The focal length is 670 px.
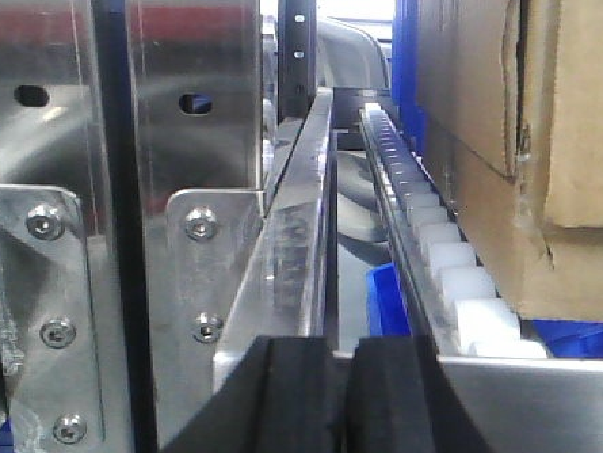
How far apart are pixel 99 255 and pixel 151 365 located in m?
0.061

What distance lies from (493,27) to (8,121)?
0.613ft

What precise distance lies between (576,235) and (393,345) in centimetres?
17.1

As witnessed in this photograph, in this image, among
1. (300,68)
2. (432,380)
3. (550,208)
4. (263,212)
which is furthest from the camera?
(300,68)

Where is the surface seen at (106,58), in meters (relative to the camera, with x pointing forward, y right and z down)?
(0.250, -0.072, -0.062)

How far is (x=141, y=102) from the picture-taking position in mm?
255

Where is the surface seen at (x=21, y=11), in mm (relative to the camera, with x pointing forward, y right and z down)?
(238, -98, -76)

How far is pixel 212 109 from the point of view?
255 millimetres

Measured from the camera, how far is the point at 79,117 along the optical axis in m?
0.254

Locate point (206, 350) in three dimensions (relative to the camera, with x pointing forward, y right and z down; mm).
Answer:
(296, -41, 53)

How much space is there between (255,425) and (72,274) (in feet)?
0.709

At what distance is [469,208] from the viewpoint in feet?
1.027

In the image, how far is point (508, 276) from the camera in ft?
0.845

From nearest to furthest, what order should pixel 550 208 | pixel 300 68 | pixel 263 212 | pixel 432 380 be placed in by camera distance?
pixel 432 380 → pixel 550 208 → pixel 263 212 → pixel 300 68

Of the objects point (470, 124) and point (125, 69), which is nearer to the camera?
point (125, 69)

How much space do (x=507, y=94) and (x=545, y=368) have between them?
13.3 centimetres

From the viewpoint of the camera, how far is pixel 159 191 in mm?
270

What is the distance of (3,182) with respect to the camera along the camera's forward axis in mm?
265

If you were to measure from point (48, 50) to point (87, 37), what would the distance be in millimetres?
16

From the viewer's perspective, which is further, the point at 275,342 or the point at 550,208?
the point at 550,208

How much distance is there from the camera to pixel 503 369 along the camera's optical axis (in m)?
0.132

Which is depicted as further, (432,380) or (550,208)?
(550,208)

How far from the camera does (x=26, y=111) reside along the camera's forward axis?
0.833ft
